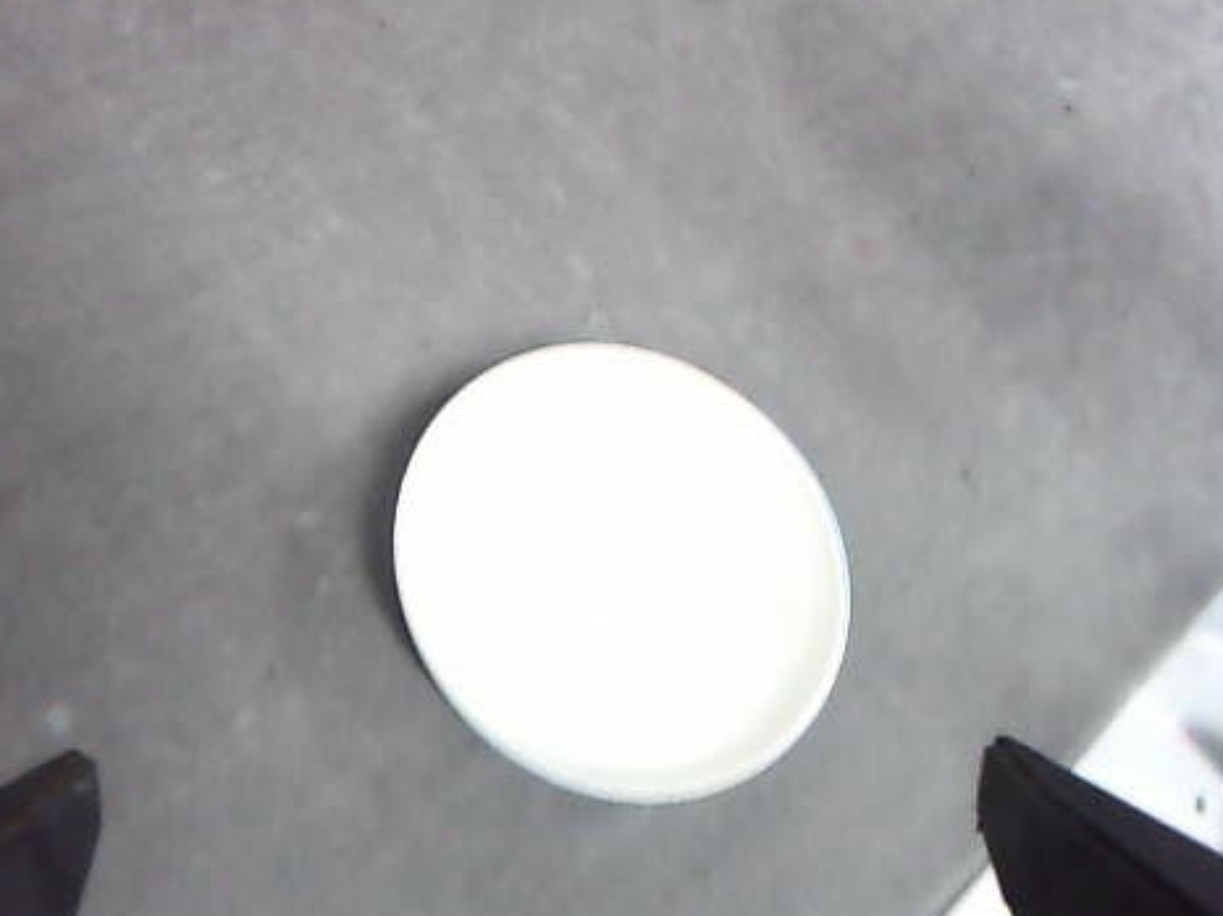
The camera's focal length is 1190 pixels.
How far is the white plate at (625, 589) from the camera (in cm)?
50.0
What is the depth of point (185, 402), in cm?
51.8
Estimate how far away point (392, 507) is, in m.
0.523
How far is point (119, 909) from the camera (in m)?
0.442
